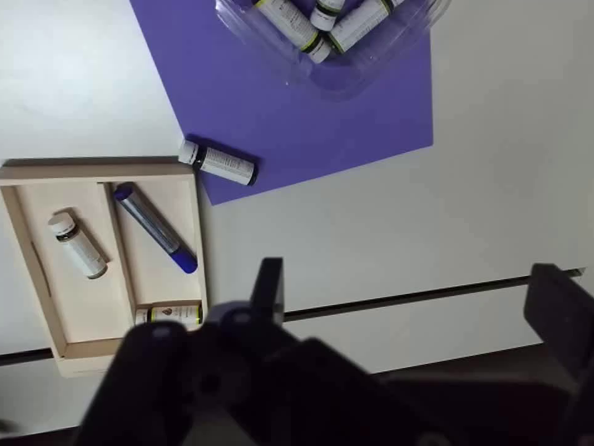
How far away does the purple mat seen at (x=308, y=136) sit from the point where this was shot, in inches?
19.0 inches
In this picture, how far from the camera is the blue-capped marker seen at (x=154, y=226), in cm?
50.3 centimeters
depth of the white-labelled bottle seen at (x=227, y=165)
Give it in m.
0.462 meters
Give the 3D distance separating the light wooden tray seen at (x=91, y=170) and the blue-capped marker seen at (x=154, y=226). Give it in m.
0.086 meters
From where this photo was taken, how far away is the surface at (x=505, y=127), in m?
0.515 meters
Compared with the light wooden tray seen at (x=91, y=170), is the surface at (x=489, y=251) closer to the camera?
nope
